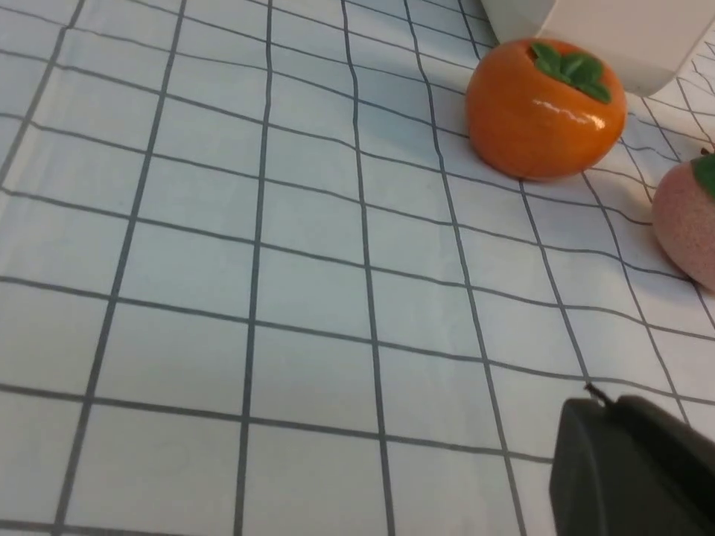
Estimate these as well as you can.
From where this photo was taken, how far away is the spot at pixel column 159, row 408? Approximately 20.5 centimeters.
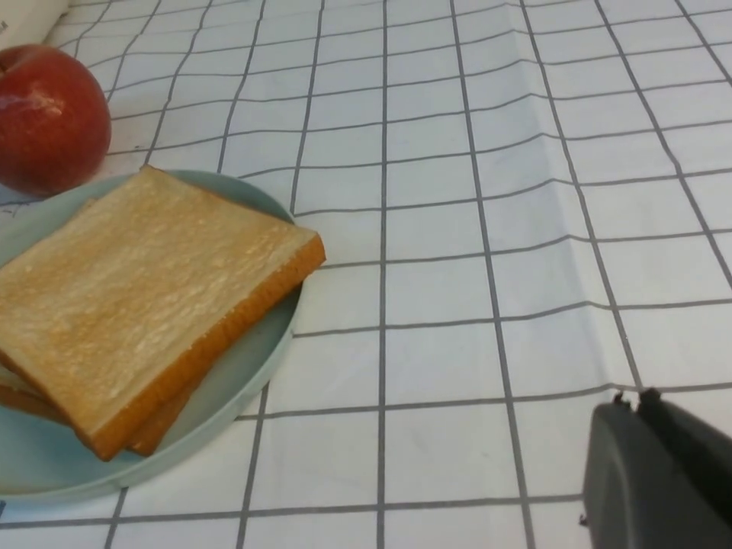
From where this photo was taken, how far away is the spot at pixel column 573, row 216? Approximately 31.8 centimeters.
